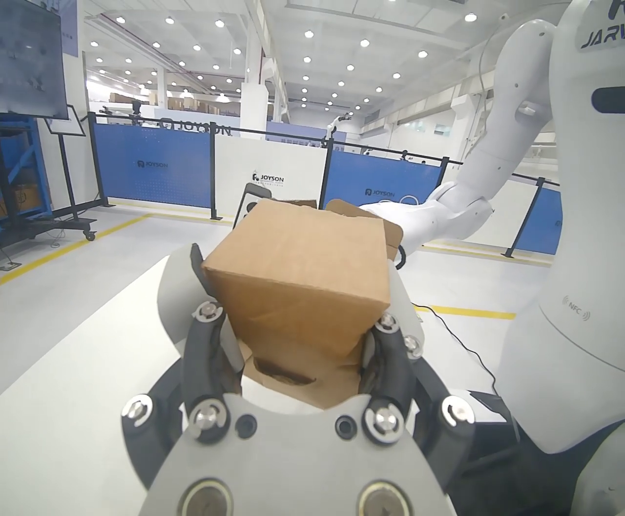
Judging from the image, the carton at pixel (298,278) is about 10cm long.
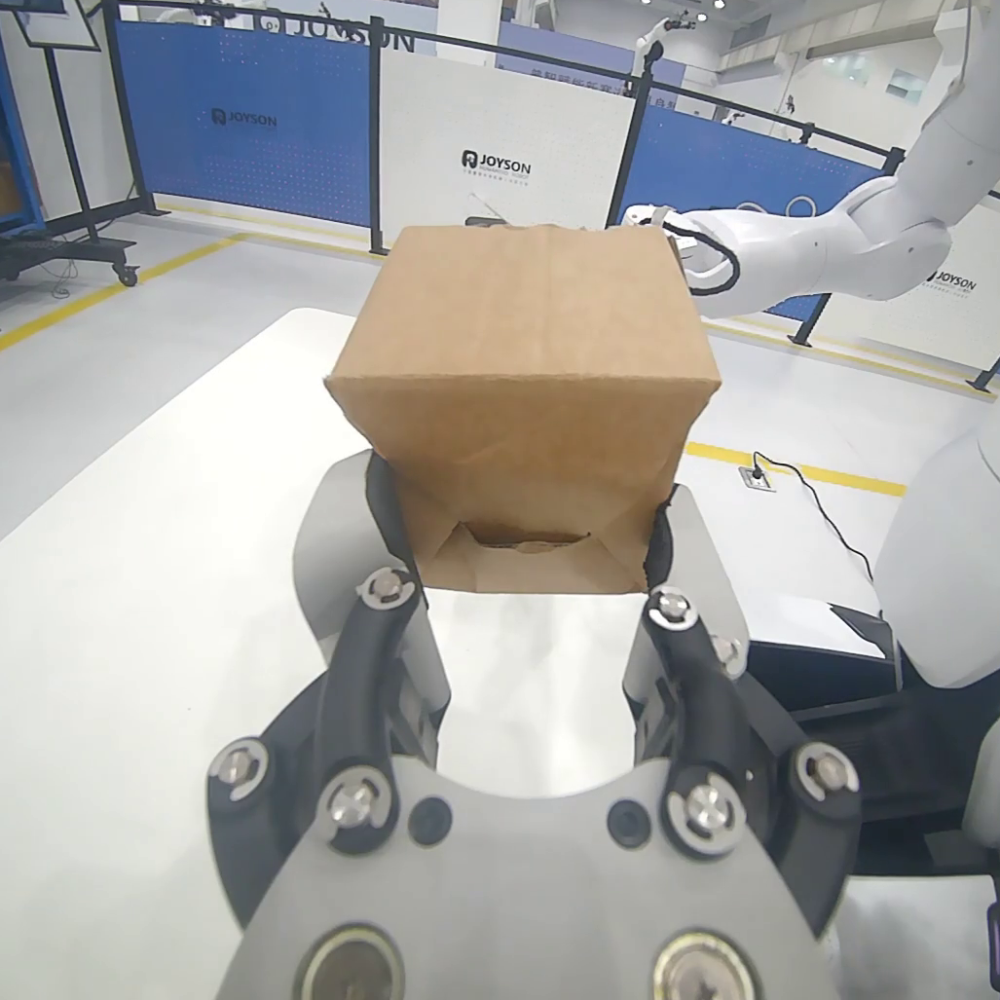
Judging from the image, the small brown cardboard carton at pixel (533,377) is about 11cm long.
